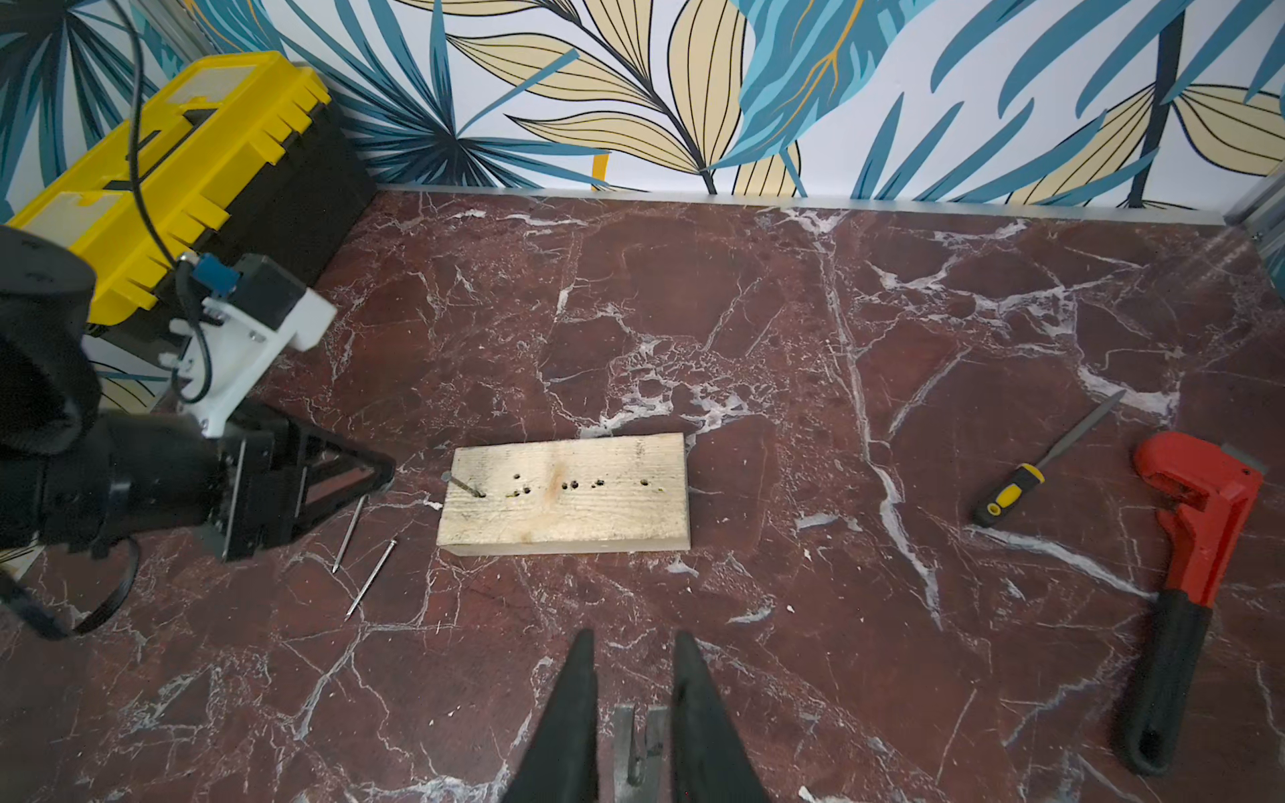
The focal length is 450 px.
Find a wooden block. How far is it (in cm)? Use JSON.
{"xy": [595, 494], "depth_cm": 35.9}
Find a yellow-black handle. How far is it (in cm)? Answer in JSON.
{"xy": [992, 508], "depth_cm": 33.3}
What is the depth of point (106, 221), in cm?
41.0
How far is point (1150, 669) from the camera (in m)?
0.28
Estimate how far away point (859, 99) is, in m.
0.46
